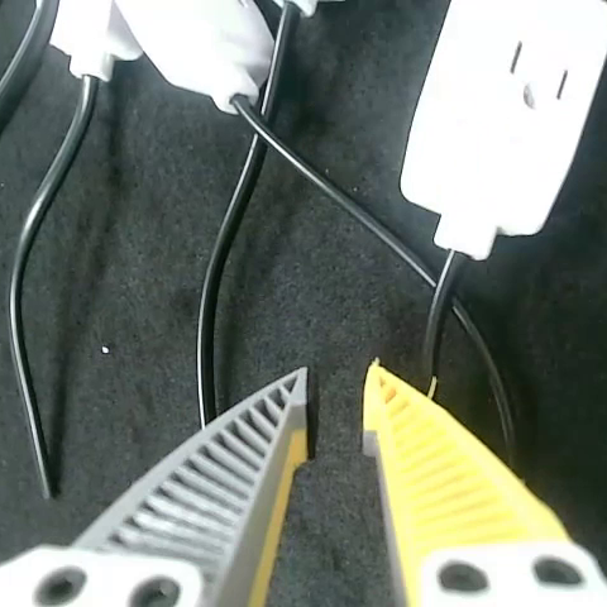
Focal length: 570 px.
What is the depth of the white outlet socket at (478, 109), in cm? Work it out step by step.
Real size ~ 3.3 cm
Edge pixels: (422, 91), (578, 142)
Size in pixels = sqrt((578 - 422)**2 + (142 - 91)**2) = 164 px
Distance from the camera = focal length * real size / size in pixels = 570 * 3.3 / 164 = 11.5 cm
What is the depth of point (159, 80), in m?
0.167
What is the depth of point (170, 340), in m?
0.167
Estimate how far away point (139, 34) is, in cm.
13.9
